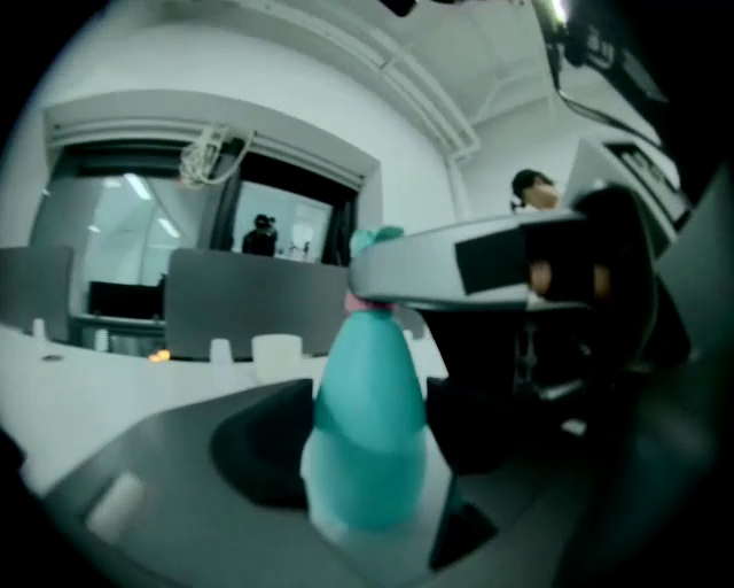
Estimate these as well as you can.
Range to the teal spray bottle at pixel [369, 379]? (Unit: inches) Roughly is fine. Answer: 4 in
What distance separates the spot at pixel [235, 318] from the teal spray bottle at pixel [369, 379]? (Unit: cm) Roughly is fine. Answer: 37 cm
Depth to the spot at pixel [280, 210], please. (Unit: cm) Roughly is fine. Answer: 101 cm
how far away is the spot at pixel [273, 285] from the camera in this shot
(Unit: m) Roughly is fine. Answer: 0.37 m
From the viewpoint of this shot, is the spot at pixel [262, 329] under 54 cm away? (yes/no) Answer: yes
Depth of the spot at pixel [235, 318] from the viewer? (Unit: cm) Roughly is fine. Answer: 32 cm
